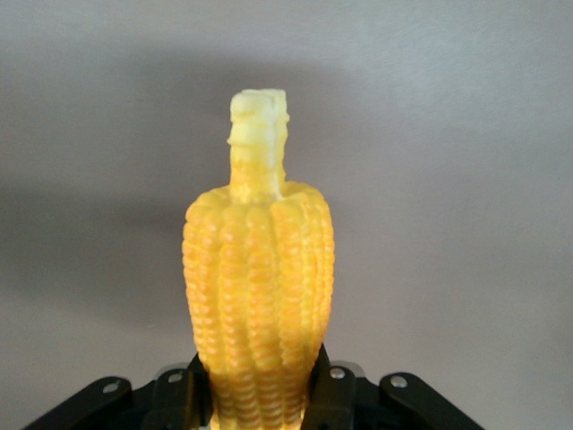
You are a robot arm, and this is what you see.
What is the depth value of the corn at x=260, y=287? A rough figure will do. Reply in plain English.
The depth is 4 in.
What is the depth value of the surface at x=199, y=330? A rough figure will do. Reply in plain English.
The depth is 4 in.
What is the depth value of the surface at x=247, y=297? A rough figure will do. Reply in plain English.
The depth is 4 in.
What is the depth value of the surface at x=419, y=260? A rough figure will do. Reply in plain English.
The depth is 12 in.
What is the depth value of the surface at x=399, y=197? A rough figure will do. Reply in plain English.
The depth is 11 in.
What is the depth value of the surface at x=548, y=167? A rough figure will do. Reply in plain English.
The depth is 10 in.
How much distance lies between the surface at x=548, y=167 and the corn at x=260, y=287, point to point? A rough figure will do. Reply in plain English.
It comes to 10 in.
